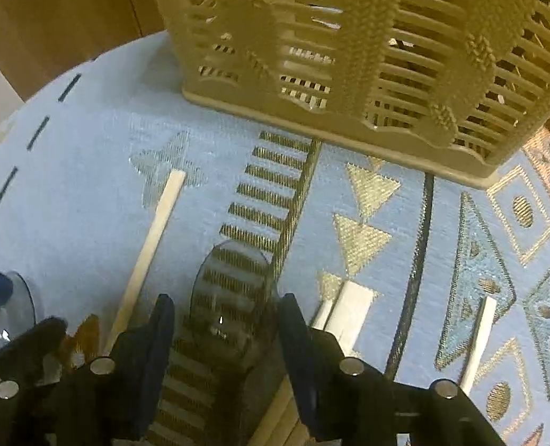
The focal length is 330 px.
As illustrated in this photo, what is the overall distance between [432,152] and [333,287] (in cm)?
8.2

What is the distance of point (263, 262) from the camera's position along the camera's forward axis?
138mm

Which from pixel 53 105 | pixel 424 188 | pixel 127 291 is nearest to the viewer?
pixel 127 291

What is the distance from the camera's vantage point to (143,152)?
0.160 meters

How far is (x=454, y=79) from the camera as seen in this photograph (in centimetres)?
10.2

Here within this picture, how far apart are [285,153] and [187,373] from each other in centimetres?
11.1

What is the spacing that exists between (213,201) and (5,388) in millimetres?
116

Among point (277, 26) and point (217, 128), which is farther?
point (217, 128)

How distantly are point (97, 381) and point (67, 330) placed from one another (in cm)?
8.0

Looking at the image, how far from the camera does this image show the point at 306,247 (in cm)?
14.1

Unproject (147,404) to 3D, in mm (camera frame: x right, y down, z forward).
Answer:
(-31, 47, 70)

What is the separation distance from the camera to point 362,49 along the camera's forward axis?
0.106 m

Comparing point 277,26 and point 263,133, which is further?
point 263,133

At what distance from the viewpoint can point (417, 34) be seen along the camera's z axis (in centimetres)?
9.2

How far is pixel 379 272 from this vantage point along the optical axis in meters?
0.137

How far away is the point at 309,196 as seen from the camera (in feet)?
0.492

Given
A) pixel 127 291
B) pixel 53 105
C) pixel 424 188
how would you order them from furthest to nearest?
pixel 53 105 > pixel 424 188 > pixel 127 291

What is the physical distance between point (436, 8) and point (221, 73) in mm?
106

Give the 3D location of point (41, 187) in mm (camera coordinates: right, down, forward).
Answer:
(-133, -22, 153)

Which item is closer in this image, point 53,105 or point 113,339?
point 113,339

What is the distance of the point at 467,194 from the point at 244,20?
13.6 centimetres

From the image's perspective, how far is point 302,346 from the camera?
0.303 ft

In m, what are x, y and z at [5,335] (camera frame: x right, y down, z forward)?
(-0.139, 0.060, 0.120)
